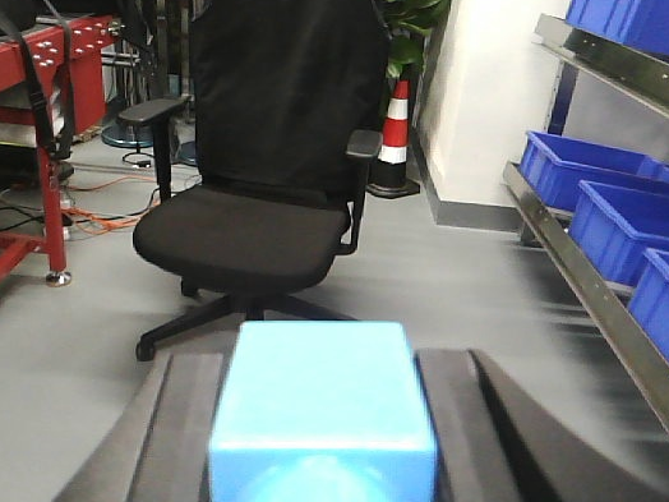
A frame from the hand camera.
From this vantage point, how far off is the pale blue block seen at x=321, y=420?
0.3 ft from the camera.

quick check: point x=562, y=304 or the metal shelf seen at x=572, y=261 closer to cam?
The metal shelf seen at x=572, y=261.

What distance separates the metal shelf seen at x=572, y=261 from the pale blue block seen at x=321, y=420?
Estimated: 5.7 ft.

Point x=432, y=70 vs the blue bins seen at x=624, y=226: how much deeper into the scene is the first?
Point x=432, y=70 sits 4.6 ft further back.

